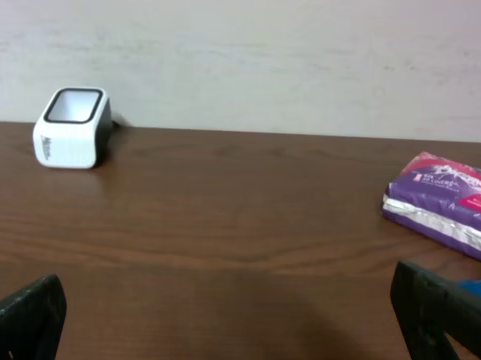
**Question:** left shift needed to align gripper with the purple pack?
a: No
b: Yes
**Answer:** a: No

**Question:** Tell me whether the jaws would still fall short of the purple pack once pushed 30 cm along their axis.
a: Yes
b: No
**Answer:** b: No

